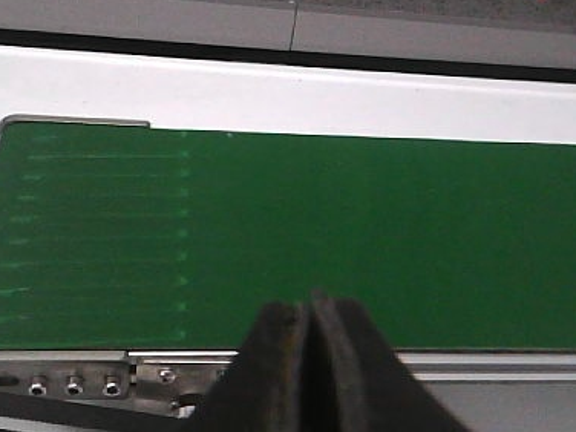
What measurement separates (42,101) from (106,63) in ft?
0.220

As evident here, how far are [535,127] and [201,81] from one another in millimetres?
264

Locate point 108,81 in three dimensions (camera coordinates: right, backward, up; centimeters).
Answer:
(-13.5, -56.2, 10.1)

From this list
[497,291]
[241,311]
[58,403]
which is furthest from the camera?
[497,291]

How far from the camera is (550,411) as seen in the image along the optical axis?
0.395 metres

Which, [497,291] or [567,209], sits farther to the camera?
[567,209]

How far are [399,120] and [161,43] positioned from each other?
0.199m

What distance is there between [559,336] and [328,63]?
0.340 m

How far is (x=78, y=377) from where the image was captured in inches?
12.16

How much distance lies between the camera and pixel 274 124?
55.0 cm

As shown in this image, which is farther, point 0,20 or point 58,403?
point 0,20

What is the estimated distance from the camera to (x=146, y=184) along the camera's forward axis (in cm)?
38.5

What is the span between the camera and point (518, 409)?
15.51 inches

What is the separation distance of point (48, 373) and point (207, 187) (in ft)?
0.411

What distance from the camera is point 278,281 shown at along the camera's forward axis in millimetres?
349

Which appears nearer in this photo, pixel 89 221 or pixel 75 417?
pixel 75 417

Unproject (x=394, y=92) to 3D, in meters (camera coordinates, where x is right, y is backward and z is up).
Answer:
(0.086, -0.598, 0.099)

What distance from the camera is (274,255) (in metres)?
0.360

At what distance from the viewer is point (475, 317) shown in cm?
34.5

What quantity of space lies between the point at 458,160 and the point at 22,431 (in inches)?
10.44

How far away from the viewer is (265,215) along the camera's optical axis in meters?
0.380

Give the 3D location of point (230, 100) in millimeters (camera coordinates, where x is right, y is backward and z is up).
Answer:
(-43, -565, 88)

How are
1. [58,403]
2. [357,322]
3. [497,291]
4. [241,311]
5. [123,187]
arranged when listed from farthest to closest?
[123,187] → [497,291] → [241,311] → [58,403] → [357,322]
